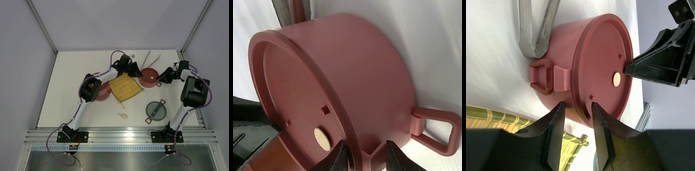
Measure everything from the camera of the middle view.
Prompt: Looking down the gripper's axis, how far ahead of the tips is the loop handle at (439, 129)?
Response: about 17 mm

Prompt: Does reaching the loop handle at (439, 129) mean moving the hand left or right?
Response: right

